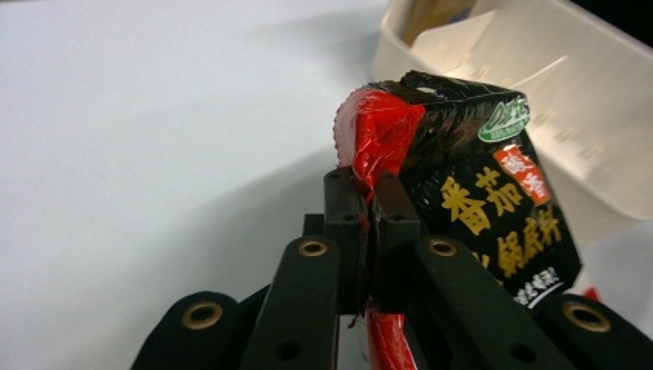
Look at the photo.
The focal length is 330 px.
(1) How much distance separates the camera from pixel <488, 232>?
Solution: Estimated at 11.8 centimetres.
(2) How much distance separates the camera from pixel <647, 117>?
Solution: Estimated at 26.4 centimetres.
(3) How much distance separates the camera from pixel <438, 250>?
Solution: Estimated at 7.3 centimetres.
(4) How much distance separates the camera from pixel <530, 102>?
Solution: Estimated at 31.2 centimetres.
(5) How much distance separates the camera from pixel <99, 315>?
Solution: Estimated at 14.3 centimetres.
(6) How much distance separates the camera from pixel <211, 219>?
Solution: Estimated at 18.4 centimetres.
